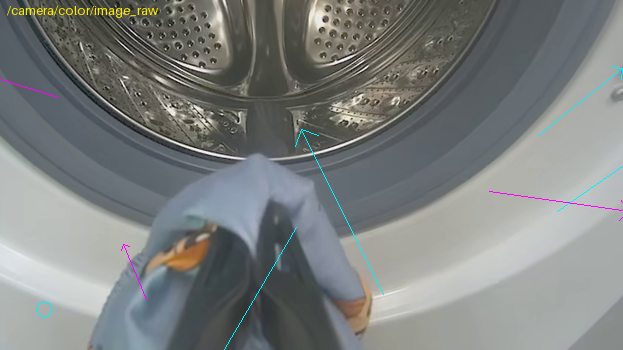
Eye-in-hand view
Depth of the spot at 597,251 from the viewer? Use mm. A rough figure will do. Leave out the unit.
284
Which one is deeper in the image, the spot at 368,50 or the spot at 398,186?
spot at 368,50
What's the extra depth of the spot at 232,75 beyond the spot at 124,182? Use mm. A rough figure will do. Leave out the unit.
338
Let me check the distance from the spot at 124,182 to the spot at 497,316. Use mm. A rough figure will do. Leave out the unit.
250
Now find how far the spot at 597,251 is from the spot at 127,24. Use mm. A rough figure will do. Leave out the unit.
541
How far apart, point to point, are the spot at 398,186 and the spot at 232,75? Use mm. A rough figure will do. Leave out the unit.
382
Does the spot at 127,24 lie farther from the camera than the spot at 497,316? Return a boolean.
true
